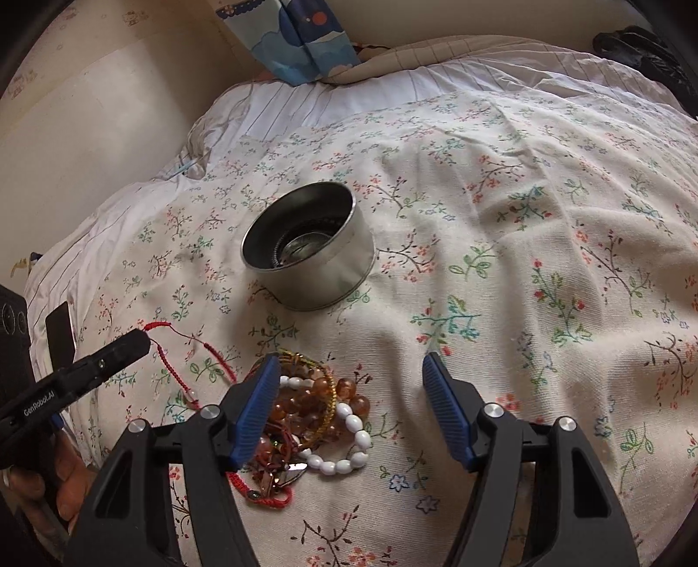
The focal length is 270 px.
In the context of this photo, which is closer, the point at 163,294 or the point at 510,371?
the point at 510,371

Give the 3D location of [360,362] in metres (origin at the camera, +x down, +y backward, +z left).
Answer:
(0.041, -0.154, -0.005)

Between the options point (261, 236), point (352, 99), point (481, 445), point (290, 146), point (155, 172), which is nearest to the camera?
point (481, 445)

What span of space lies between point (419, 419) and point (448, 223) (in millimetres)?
145

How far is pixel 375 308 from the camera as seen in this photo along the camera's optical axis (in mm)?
173

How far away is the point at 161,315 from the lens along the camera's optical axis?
10.35 inches

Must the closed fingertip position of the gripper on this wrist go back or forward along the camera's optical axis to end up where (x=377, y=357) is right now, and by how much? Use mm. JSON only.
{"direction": "forward", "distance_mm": 20}

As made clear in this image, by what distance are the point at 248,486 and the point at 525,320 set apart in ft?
0.578

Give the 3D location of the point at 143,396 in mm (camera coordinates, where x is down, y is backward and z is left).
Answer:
(106, -197, 210)

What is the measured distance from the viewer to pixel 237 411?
0.078 meters

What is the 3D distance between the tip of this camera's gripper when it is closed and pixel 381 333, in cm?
3.3

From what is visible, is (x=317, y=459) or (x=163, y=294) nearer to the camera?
(x=317, y=459)

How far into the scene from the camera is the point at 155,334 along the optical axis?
249 mm

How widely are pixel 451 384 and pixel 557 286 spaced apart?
0.083m

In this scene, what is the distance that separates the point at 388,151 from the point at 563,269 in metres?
0.245

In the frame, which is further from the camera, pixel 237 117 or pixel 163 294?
pixel 237 117

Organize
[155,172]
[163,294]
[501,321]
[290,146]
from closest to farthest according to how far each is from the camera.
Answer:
[501,321]
[163,294]
[290,146]
[155,172]

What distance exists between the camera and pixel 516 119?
0.741 ft

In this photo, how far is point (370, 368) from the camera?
0.488 ft

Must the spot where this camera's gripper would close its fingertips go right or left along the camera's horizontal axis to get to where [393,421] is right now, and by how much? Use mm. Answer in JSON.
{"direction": "right", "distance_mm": 20}

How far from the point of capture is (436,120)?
0.313 m

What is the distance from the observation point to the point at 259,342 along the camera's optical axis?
0.196 metres

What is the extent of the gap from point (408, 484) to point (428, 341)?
0.251 ft

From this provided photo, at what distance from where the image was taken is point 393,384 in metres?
0.136

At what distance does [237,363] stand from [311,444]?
9.7 centimetres

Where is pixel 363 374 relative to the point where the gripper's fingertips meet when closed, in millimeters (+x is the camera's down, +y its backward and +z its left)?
(10, -20, -6)

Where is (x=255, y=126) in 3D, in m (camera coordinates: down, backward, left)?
(-0.433, -0.571, 0.248)
